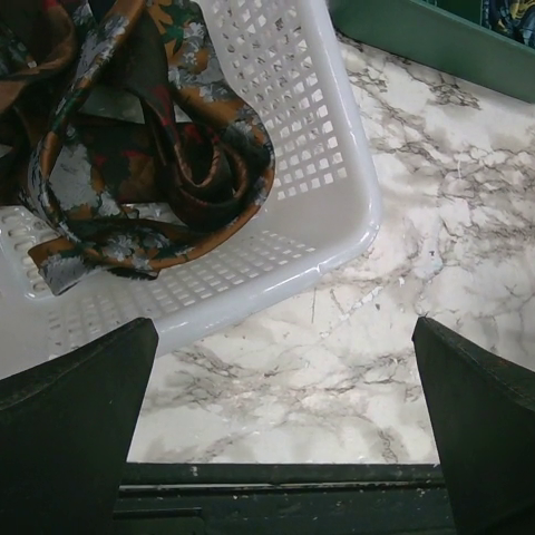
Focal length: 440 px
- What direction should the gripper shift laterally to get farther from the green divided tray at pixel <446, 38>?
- Left
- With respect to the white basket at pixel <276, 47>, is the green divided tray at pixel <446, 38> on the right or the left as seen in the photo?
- Right
